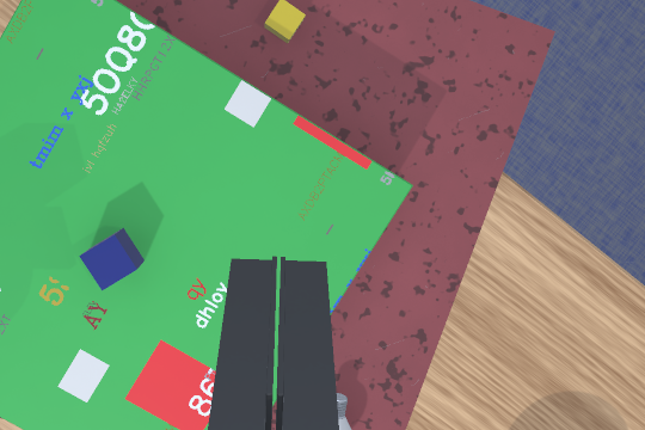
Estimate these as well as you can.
fingertip-to-block seen at (284, 20) distance: 26.1 cm
the box seen at (88, 170) side relative to gripper (left/right): Left
the cube seen at (112, 259) vs the spot at pixel (501, 208) nearest fingers: The cube seen at (112, 259)
